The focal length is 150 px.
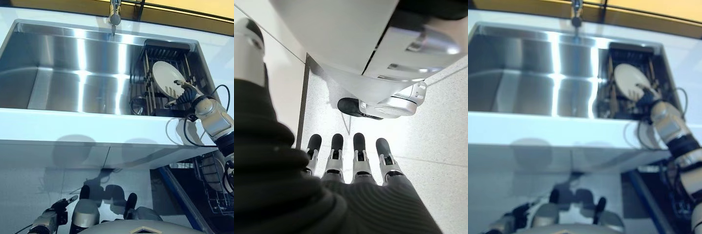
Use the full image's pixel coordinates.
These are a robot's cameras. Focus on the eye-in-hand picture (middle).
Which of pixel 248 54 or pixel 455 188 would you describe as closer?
pixel 248 54

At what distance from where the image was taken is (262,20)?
0.290 meters

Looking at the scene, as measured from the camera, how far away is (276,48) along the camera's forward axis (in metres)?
0.346

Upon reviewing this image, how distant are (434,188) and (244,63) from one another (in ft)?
2.188

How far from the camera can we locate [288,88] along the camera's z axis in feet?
1.398

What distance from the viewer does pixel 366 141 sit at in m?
0.573

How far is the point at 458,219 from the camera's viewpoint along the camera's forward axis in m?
0.575

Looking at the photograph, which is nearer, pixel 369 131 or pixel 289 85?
pixel 289 85

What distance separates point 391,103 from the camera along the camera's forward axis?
26.1 cm

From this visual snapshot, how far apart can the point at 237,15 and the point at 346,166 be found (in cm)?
51.2

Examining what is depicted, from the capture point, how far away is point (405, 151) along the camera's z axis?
572mm

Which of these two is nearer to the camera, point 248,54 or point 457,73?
point 248,54

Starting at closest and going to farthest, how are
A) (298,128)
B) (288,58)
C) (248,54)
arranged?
(248,54) < (288,58) < (298,128)

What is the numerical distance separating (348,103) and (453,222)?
54.5 cm

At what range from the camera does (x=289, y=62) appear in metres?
0.408

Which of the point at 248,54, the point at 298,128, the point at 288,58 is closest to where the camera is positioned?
the point at 248,54

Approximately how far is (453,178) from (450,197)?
0.215 feet

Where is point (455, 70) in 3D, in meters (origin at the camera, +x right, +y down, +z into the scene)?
(0.368, -0.166, 0.563)

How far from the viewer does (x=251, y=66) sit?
6.6cm

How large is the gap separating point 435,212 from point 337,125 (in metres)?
0.450

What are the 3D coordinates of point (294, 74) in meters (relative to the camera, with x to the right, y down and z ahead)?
(-0.169, -0.127, 0.447)

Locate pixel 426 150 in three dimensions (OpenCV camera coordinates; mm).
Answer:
(267, 117, 571)

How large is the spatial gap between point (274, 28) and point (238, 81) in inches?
13.81
